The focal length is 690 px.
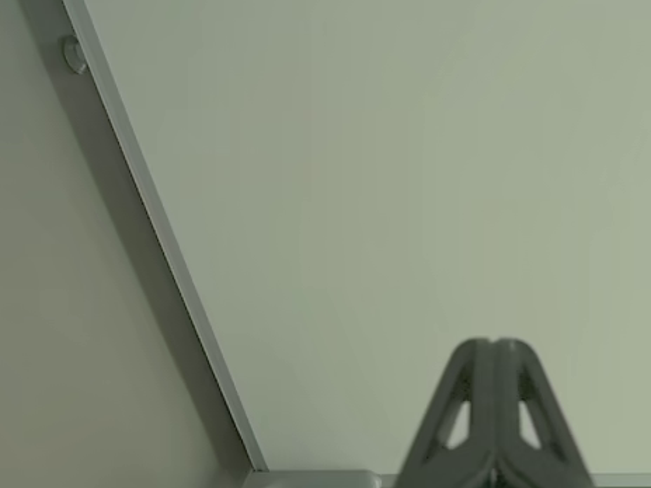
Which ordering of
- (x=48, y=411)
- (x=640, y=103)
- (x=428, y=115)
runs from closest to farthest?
1. (x=640, y=103)
2. (x=428, y=115)
3. (x=48, y=411)

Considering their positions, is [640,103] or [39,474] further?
[39,474]

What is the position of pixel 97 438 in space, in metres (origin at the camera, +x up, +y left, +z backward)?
(-0.211, 0.243, -0.782)

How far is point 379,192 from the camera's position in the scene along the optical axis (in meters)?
0.709

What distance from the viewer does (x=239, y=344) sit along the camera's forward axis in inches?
33.90

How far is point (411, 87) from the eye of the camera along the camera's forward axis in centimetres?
64.7

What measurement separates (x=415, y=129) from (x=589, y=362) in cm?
33.2

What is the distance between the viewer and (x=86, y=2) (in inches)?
27.57

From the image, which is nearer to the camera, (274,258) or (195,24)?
(195,24)

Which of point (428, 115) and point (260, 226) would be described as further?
point (260, 226)

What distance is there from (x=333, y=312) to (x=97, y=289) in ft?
0.832

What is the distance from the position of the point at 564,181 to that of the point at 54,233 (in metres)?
0.512

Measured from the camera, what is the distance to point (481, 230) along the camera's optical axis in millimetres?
696

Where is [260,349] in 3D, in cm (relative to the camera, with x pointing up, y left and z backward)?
(-12.9, 7.6, -85.7)

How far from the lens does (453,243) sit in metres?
0.714

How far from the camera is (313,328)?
820mm

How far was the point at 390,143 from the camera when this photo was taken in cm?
67.9

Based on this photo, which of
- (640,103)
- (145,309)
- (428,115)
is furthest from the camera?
(145,309)

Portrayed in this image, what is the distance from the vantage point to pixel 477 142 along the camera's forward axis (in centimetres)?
65.3

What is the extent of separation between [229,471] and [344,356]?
32.4cm

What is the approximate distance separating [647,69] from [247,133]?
0.383m

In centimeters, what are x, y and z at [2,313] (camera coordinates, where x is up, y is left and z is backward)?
(-6.6, 28.8, -68.5)

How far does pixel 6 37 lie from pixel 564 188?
1.779 ft
